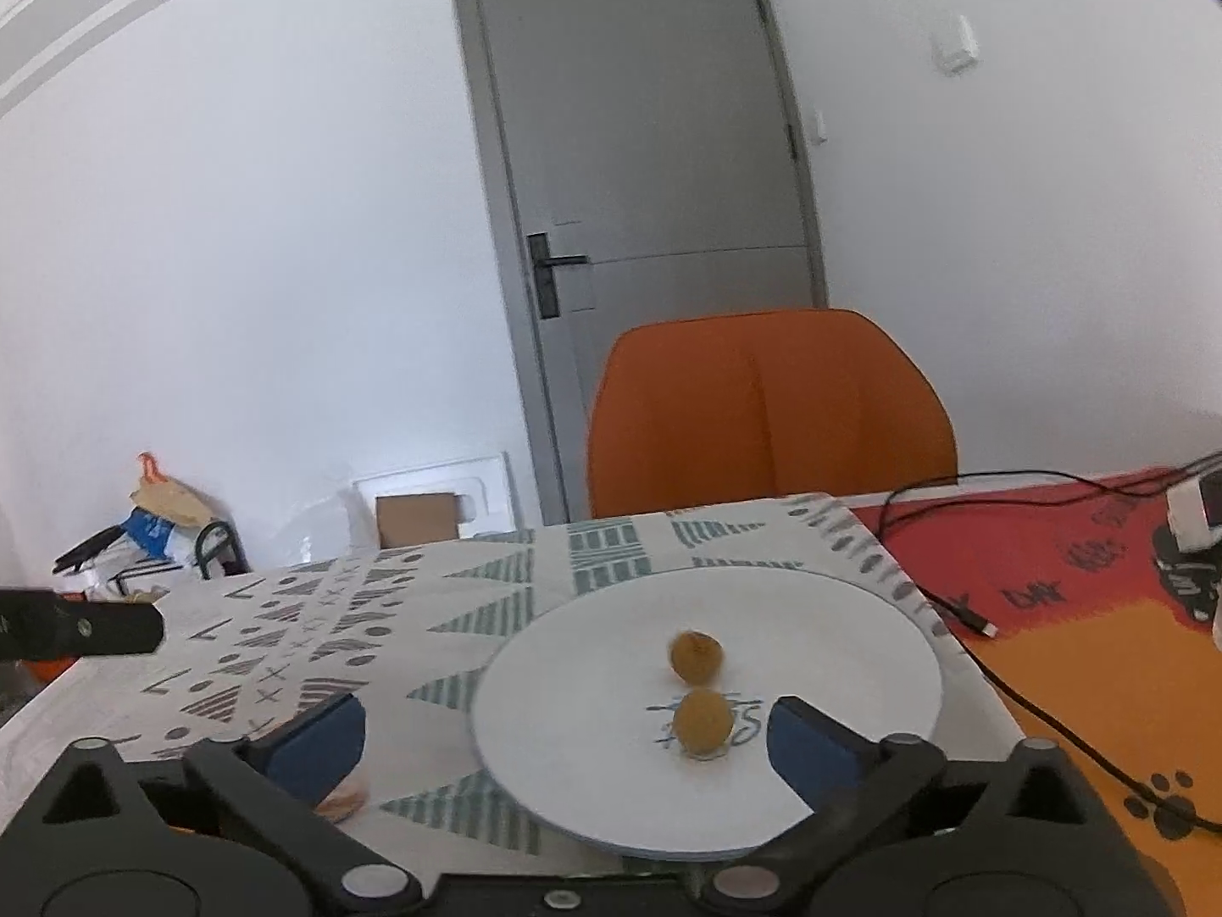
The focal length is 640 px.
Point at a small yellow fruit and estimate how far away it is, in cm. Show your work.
Pixel: (702, 724)
Edges: (681, 743), (725, 699)
Span in the image = sqrt((725 - 681)**2 + (743 - 699)**2) = 62 px
Real span ~ 2.7 cm
Distance = focal length * real span / span in the image = 640 * 2.7 / 62 = 27.9 cm
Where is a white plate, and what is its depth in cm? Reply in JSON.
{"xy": [569, 716], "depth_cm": 28.9}
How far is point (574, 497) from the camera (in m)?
1.788
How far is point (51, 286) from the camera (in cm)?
154.5
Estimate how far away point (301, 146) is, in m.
1.434
